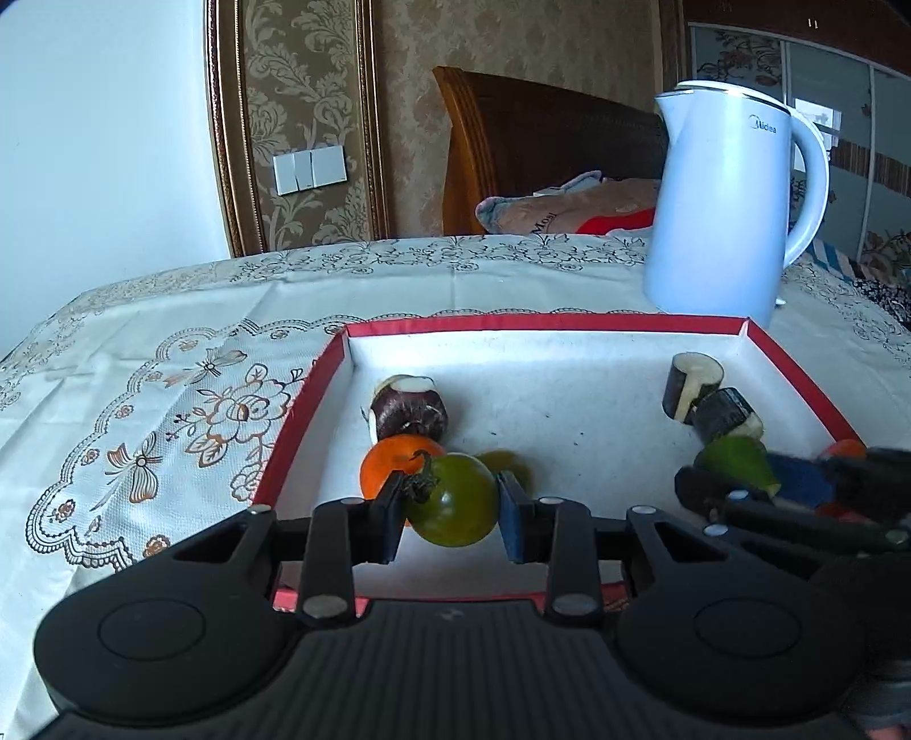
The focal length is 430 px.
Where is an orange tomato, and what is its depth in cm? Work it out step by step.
Position in the image: (393, 453)
Edge pixels: (360, 479), (428, 438)
Apparent size = √((428 − 360)² + (479 − 438)²) = 79 px
Actual size ≈ 3.6 cm
Distance from the camera = focal length × actual size / apparent size = 430 × 3.6 / 79 = 19.6 cm
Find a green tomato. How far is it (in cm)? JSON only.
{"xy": [454, 499], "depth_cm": 13.3}
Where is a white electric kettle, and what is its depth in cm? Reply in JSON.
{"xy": [722, 245], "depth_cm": 31.3}
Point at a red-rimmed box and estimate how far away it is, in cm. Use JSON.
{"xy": [567, 391], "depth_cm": 26.7}
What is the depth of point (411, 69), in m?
0.943
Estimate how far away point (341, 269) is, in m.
0.491
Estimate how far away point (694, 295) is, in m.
0.348
